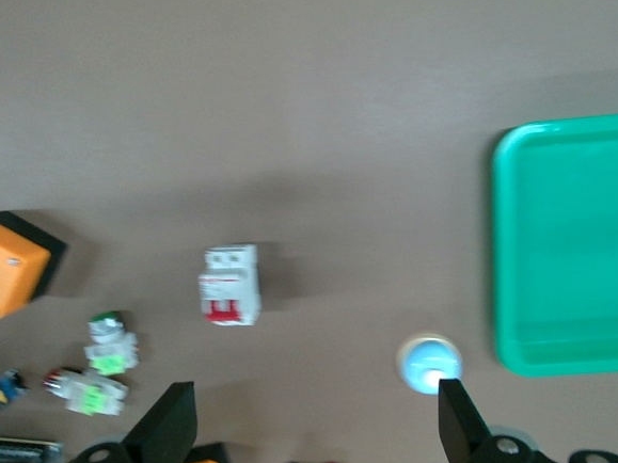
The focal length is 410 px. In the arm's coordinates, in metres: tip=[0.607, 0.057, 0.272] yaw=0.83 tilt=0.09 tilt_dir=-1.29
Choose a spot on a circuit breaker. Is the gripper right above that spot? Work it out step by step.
Circuit breaker: pixel (230, 285)
Where the gripper would land: (343, 242)
Offset right in the picture ≈ -0.105 m
Offset up in the picture ≈ -0.027 m
Picture right, in the arm's axes = (cos(yaw), sin(yaw)) = (cos(0.83), sin(0.83)) = (0.675, 0.738)
Picture up, in the arm's axes = (-sin(yaw), cos(yaw)) = (-0.738, 0.675)
Move = offset right × picture right + offset up × picture up = -0.105 × (0.675, 0.738) + (-0.027) × (-0.738, 0.675) = (-0.051, -0.096) m
Target = tip + move = (0.607, 0.057) + (-0.051, -0.096) = (0.556, -0.039) m
Length of the move = √((-0.051)² + (-0.096)²) = 0.109 m
Lined up (within 0.02 m)? 0.109 ≥ 0.02, so no
